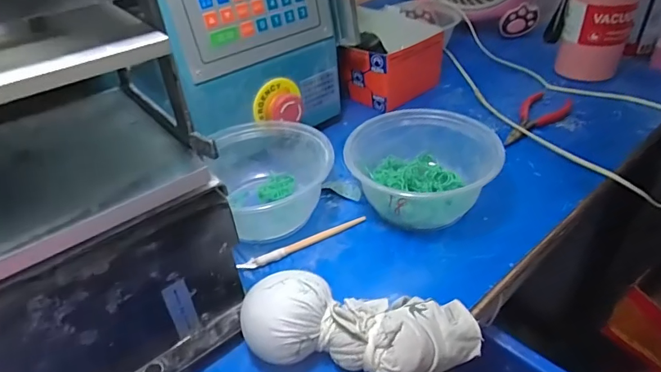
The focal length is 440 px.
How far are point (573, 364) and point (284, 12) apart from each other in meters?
1.022

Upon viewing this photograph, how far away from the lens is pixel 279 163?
45.9 cm

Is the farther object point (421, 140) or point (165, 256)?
point (421, 140)

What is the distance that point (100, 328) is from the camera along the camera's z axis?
0.834 ft

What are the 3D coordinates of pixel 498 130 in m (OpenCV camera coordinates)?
(0.192, -0.064, 0.497)

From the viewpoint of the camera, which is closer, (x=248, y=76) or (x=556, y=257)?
(x=248, y=76)

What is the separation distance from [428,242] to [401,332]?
0.417 feet

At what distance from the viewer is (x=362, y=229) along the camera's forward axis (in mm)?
399

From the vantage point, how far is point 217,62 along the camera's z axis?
0.403 m

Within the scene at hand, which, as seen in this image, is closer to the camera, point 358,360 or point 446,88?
point 358,360

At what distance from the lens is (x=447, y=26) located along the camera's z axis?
0.663m

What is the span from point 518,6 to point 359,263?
0.552 metres

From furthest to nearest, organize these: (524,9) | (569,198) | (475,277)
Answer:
1. (524,9)
2. (569,198)
3. (475,277)

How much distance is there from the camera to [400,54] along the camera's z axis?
52.6 centimetres

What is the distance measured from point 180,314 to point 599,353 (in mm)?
965

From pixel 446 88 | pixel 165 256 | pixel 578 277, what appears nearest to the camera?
pixel 165 256

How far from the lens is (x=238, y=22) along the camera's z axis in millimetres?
403

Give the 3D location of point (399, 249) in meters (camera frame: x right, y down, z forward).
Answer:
(0.059, 0.054, 0.374)

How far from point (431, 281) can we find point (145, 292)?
21.0 cm

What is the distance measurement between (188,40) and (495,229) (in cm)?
31.5

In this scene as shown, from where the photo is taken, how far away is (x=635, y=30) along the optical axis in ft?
1.960

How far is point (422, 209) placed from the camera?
372 mm

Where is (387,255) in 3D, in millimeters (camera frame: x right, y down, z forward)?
(48, 59, 371)
